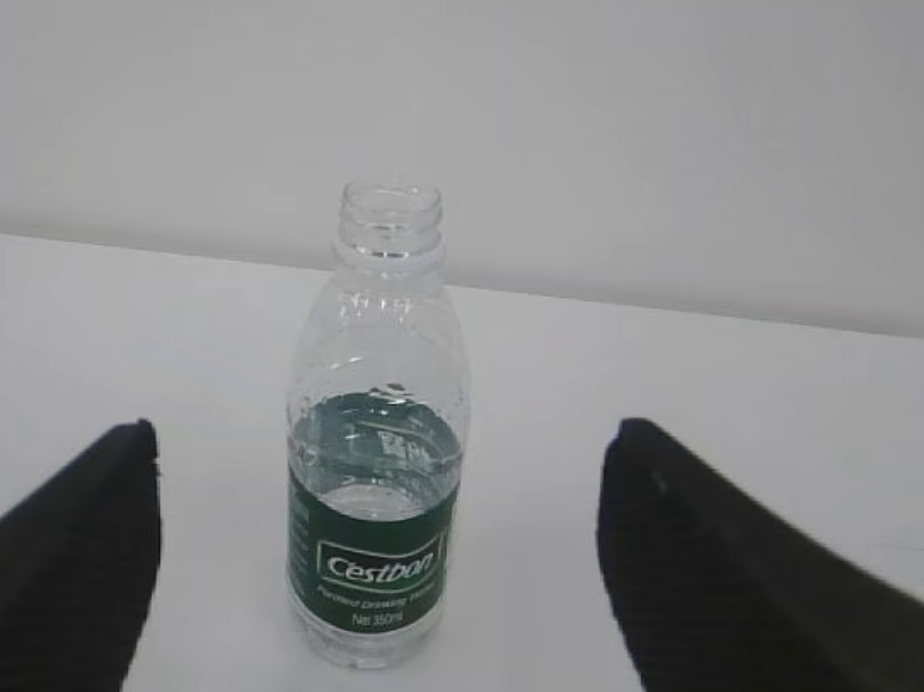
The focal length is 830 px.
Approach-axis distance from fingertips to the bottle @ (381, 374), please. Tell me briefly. Roughly 11.0 centimetres.
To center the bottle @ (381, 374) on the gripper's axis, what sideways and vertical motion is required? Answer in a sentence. Go 0.4 centimetres to the right and 5.4 centimetres down.
